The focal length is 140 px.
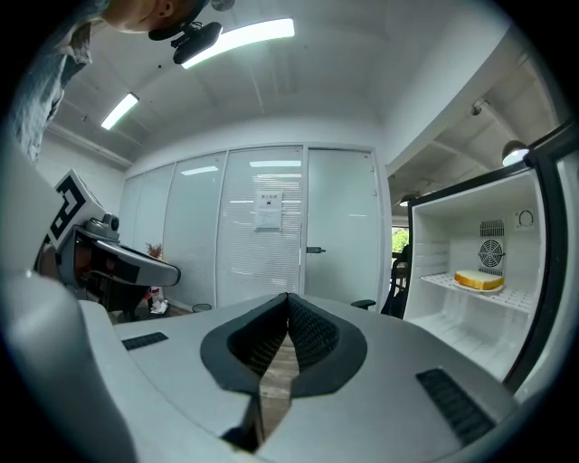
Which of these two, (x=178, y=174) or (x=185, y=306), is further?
(x=178, y=174)

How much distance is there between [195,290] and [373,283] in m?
2.381

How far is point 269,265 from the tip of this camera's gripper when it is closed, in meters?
1.550

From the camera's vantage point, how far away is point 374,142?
153.9cm

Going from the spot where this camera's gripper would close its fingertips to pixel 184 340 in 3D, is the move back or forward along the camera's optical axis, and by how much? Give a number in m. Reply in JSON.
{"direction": "back", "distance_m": 0.067}

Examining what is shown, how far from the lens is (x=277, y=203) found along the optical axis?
164.1 centimetres

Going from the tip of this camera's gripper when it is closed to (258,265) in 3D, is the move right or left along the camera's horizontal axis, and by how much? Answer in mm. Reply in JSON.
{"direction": "left", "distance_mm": 367}

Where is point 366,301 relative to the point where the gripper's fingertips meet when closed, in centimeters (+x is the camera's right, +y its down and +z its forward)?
(61.9, 50.4, 82.6)

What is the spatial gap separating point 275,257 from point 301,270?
1.130 feet

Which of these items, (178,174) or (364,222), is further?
(178,174)

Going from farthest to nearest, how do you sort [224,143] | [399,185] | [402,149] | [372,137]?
[399,185] → [224,143] → [372,137] → [402,149]

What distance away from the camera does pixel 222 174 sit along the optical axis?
69.50 inches

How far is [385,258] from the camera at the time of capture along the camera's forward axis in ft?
4.556

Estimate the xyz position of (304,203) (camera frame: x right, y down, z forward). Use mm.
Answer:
(180, -324, 1607)

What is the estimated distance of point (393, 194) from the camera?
285.2 centimetres

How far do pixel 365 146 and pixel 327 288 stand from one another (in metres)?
1.919

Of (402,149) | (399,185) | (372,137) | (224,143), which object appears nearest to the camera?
(402,149)

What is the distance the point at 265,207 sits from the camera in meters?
1.653

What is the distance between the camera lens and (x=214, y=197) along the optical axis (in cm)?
174.8

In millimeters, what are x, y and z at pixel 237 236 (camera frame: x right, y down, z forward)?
(-651, 67, 1666)

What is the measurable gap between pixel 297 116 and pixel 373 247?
2.103 metres

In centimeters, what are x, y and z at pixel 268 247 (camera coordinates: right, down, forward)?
(-25.0, 19.3, 161.5)

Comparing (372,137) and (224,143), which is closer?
(372,137)

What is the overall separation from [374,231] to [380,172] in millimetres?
771

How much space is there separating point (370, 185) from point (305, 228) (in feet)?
3.295

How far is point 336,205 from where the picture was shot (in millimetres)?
1579

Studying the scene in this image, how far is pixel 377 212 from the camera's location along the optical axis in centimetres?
151.6
